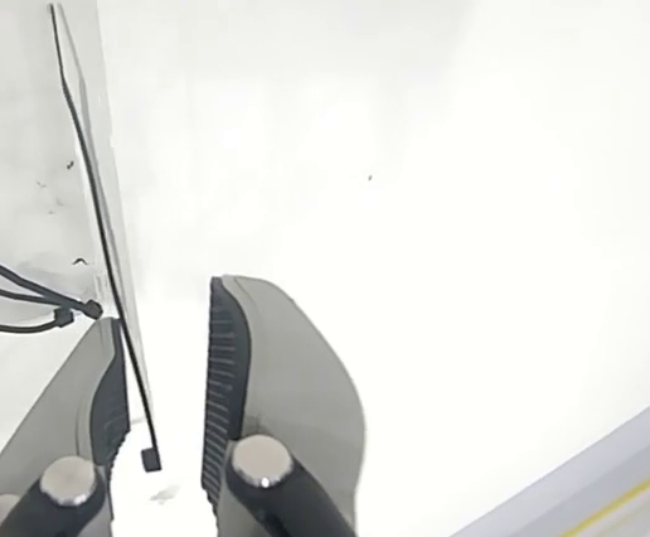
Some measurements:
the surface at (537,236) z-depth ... 24 cm.
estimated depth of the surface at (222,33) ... 14 cm.
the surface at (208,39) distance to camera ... 14 cm.
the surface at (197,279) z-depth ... 17 cm.
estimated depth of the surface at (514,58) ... 18 cm.
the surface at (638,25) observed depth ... 20 cm.
